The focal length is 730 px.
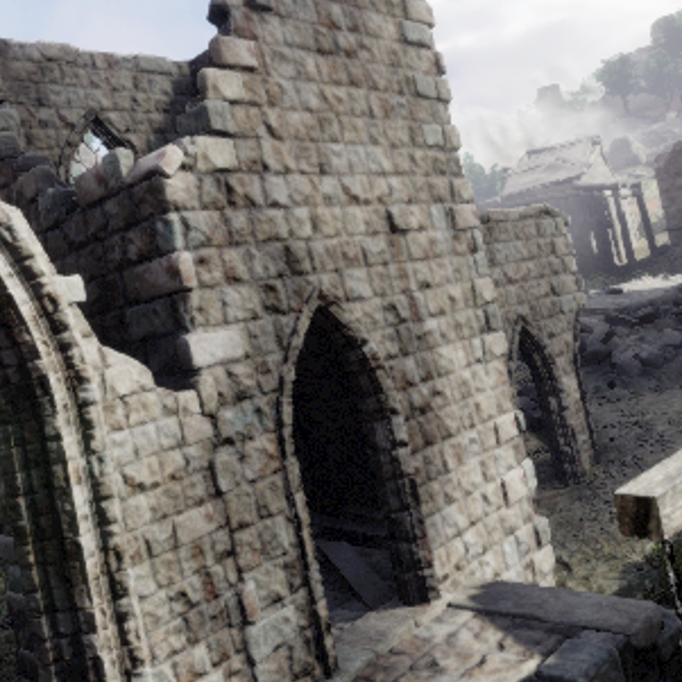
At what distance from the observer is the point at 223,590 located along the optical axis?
726 cm

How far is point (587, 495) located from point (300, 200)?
371 inches

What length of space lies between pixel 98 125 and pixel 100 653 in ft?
33.2

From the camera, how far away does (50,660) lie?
609 centimetres

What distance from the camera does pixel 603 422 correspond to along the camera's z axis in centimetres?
1811

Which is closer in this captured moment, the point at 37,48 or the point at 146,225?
the point at 146,225

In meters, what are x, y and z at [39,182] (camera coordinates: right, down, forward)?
(-3.86, -2.03, 8.75)

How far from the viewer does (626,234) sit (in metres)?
43.0

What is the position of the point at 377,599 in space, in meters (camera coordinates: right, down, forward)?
(0.42, 3.40, 10.14)

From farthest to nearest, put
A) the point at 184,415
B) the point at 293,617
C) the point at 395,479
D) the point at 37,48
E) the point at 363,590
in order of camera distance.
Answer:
the point at 37,48 → the point at 363,590 → the point at 395,479 → the point at 293,617 → the point at 184,415

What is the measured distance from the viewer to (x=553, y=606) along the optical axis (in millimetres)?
9077

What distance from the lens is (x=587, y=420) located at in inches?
635

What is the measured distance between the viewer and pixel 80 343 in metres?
6.09

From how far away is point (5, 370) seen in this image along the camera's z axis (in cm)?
598

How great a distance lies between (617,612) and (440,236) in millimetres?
5295

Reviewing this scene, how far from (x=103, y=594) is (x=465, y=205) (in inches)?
313

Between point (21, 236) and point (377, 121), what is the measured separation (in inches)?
231

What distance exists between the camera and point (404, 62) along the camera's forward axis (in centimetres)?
1087

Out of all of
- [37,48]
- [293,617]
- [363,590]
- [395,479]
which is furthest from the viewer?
[37,48]

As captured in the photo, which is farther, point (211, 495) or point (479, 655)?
point (479, 655)

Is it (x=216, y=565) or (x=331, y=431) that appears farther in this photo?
(x=331, y=431)

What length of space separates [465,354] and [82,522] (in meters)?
6.47

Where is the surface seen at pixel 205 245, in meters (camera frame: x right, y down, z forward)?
(-1.47, -1.03, 7.53)
